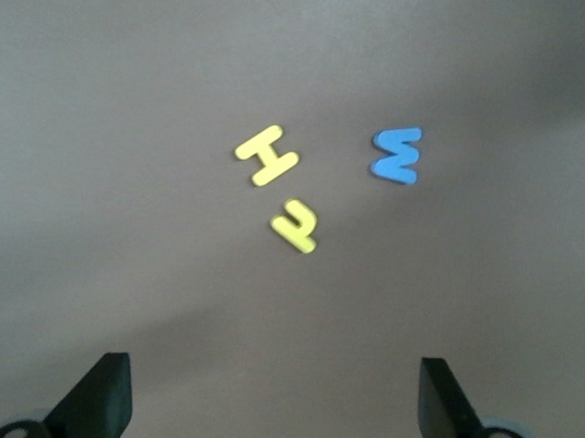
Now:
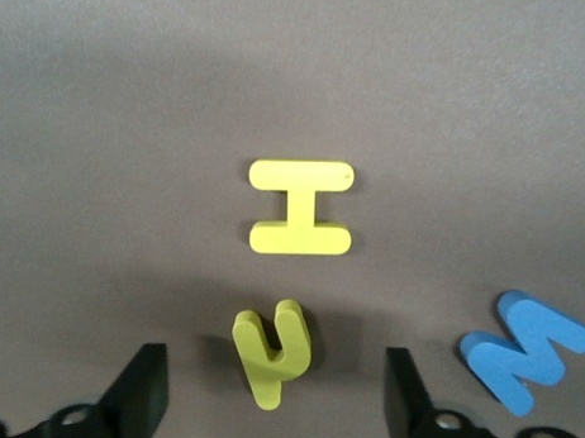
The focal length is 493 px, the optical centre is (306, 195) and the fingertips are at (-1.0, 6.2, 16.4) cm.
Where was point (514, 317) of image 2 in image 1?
[382, 142]
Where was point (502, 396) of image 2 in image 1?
[400, 179]
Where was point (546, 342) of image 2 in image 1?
[402, 144]
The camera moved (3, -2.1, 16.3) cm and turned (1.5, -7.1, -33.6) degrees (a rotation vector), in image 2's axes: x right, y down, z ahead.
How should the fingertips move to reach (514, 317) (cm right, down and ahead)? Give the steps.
In image 1: (382, 142)
Lens distortion: small
Without the rotation = (382, 142) rotated by (-1.5, 7.1, 33.6) degrees = (456, 223)
Disparity in y = 223 − 317 = -94 px
Pixels from centre = 223 − 195 = 28 px
Depth = (focal length × move down − pixels from centre × move ahead) ÷ disparity = (493 × (-2.1) − 28 × 16.3) ÷ (-94) = (-1035.3 − 456.4) ÷ (-94) = -1491.7 ÷ (-94) = 15.9 cm
Right of the camera = (x − centre x) × depth ÷ focal length = (514 − 306) × 15.9 ÷ 493 = 6.7 cm
Down from the camera = (y − centre y) × depth ÷ focal length = (317 − 195) × 15.9 ÷ 493 = 3.9 cm
Offset = (right, down, depth) − fingertips = (6.7, 3.9, 15.9) − (-1.0, 6.2, 16.4) = (7.7, -2.3, -0.5) cm
Between the fingers? no
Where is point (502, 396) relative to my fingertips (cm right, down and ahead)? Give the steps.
In image 1: (400, 179)
Lens distortion: small
Without the rotation = (400, 179) rotated by (-1.5, 7.1, 33.6) degrees = (451, 265)
Disparity in y = 265 − 396 = -131 px
Pixels from centre = 265 − 195 = 70 px
Depth = (focal length × move down − pixels from centre × move ahead) ÷ disparity = (493 × (-2.1) − 70 × 16.3) ÷ (-131) = (-1035.3 − 1141) ÷ (-131) = -2176.3 ÷ (-131) = 16.6 cm
Right of the camera ≈ 6.7 cm
Down from the camera ≈ 6.9 cm
Offset = (right, down, depth) − fingertips = (6.7, 6.9, 16.6) − (-1.0, 6.2, 16.4) = (7.7, 0.7, 0.2) cm
Between the fingers? no
